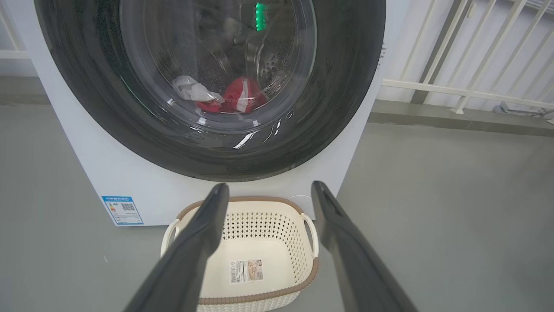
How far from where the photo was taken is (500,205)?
0.75 metres

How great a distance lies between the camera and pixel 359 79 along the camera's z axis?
0.33 meters

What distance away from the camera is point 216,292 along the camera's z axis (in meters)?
0.45

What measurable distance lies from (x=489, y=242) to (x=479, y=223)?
7.5cm

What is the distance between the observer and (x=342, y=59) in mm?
314

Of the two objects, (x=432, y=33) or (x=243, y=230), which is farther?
(x=432, y=33)

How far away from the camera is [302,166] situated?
0.48 m

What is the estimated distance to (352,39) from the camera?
296 mm

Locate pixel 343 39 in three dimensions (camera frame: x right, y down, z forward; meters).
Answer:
(0.099, -0.164, 0.299)

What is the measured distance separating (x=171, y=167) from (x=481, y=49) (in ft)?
5.44

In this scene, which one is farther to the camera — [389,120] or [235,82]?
[389,120]

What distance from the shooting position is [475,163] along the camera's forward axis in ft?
3.16

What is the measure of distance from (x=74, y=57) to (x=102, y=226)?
0.47 metres

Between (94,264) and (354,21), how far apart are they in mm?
718

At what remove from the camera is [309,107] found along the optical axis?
362 mm

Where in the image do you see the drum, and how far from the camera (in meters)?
(277, 65), 0.406 meters

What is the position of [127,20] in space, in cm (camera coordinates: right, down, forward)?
(-21.5, -19.3, 29.2)

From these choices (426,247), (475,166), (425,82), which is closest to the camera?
(426,247)
